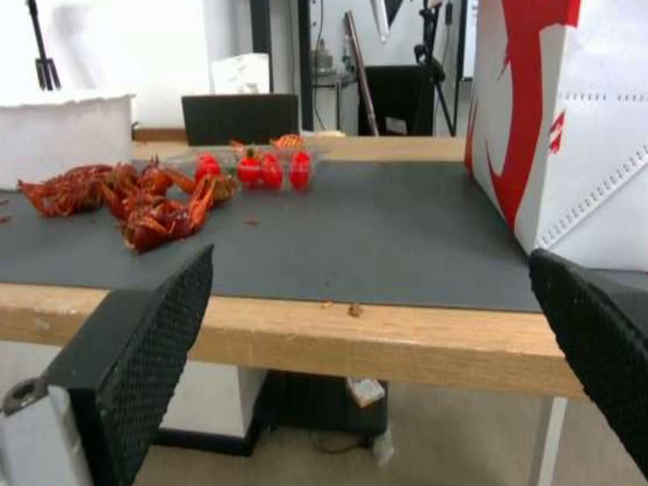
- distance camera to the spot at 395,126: 2.768 m
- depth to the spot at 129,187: 0.466 m
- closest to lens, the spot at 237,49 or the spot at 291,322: the spot at 291,322
